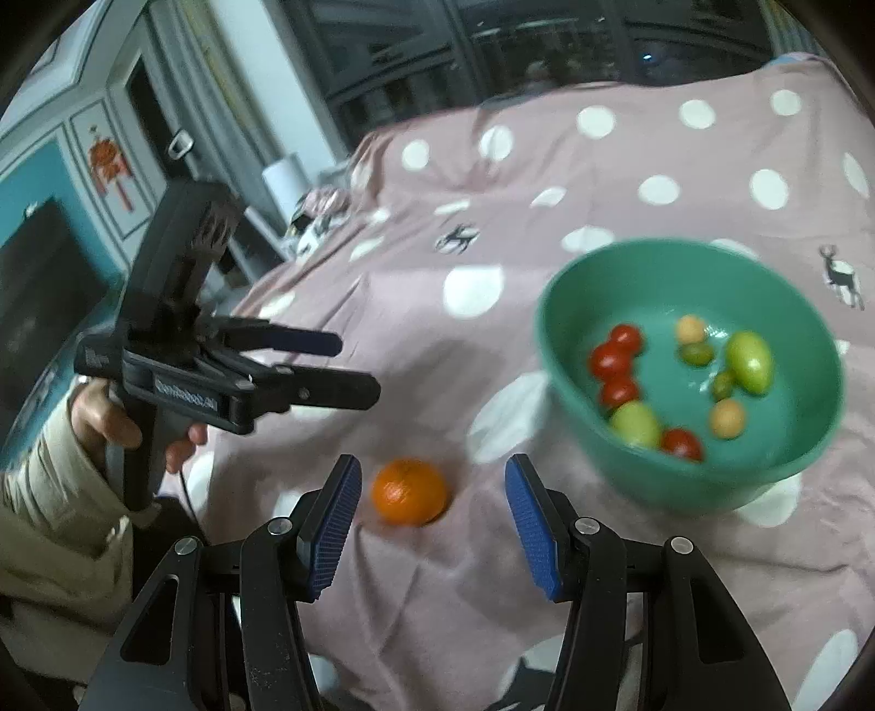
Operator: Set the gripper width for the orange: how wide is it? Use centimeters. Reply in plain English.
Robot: The width across the orange works out to 4.7 centimeters.
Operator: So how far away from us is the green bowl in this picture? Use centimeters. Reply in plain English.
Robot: The camera is separated from the green bowl by 9.9 centimeters.
